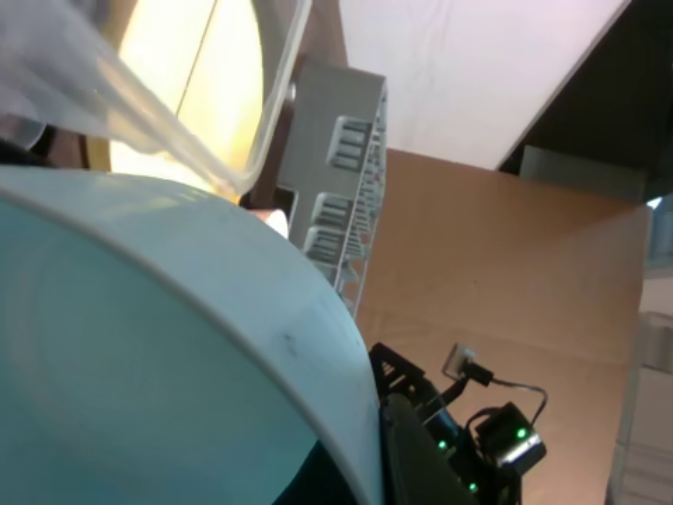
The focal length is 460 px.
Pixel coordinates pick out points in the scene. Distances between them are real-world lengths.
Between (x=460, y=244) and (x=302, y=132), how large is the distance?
0.689m

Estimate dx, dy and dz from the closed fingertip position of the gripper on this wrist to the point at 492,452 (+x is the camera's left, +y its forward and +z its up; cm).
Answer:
(-17.8, 42.5, -20.1)

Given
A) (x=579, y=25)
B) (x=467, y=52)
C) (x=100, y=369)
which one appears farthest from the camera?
(x=467, y=52)

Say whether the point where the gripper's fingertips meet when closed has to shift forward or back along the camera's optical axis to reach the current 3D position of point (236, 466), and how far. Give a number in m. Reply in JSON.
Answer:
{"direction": "forward", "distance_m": 0.035}

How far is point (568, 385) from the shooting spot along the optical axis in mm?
1053

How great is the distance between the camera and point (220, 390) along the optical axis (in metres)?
0.123

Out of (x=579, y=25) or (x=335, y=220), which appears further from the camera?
(x=579, y=25)

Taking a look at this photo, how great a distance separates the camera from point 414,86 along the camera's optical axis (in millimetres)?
837

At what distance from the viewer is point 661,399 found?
290.7 cm

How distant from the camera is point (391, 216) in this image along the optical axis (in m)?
1.140

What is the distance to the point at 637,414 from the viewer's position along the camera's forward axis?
10.018 feet

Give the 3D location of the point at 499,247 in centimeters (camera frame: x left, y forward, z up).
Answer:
(-40.7, 110.8, 1.2)

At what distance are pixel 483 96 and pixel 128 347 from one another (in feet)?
2.711

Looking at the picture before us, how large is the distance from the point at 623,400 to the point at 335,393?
1.234 meters

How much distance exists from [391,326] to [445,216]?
303 millimetres

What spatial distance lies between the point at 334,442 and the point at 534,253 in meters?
1.151

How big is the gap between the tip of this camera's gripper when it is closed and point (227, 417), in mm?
49

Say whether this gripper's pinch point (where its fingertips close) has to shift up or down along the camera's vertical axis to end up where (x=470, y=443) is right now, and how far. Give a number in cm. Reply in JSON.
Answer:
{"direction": "down", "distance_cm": 19.6}

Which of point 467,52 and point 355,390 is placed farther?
point 467,52

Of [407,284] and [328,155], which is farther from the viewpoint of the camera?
[407,284]

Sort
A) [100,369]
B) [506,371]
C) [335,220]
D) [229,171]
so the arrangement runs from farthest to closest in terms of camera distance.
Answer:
[506,371] > [335,220] > [229,171] > [100,369]

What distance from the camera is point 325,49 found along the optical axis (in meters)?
0.635

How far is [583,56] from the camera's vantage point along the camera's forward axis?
638 millimetres

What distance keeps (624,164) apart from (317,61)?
0.916 meters

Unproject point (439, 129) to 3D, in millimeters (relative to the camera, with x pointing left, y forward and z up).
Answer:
(-229, 994, 271)

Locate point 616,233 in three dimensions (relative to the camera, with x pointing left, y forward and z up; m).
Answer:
(-0.702, 1.089, 0.048)

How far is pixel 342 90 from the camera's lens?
54.1cm
